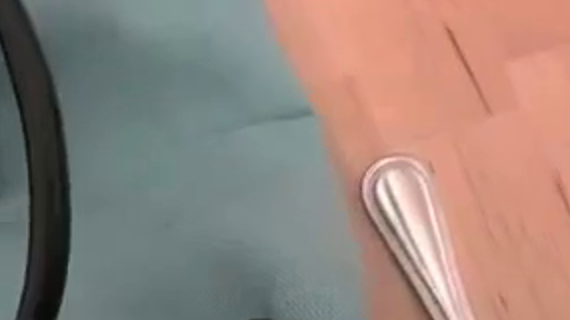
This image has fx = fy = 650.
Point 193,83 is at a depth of 214 mm.
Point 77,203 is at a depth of 203 mm.
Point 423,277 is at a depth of 189 mm.
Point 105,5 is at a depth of 226 mm.
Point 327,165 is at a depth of 203 mm.
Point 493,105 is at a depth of 208 mm.
